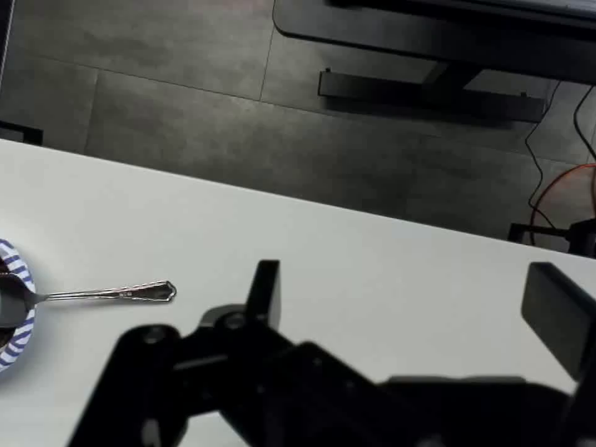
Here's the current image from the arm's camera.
depth of the spot at pixel (262, 92)
The scene depth at the spot at pixel (262, 92) is 4 feet.

I'm wondering how far the spot at pixel (373, 203) is from the spot at pixel (31, 300).
The 3D distance between the spot at pixel (31, 300) and the spot at pixel (373, 203) comes to 3 feet.

How far is the spot at pixel (340, 333) away from the spot at pixel (218, 154)?
A straight line from the spot at pixel (340, 333) to the spot at pixel (218, 154) would be 3 feet long.

What is the Euclidean distance between the spot at pixel (434, 333) and the spot at pixel (262, 92)?
A straight line from the spot at pixel (434, 333) to the spot at pixel (262, 92) would be 3 feet long.

Which is farther away in this picture, the spot at pixel (64, 92) or the spot at pixel (434, 333)?
Ranking the spot at pixel (64, 92) and the spot at pixel (434, 333) by depth, the farther comes out as the spot at pixel (64, 92).

what depth is the spot at pixel (218, 154) at
The spot at pixel (218, 154) is at a depth of 4 feet.

Guess how far the spot at pixel (373, 203) is from the lens.
From the lens, the spot at pixel (373, 203) is about 4 feet away.

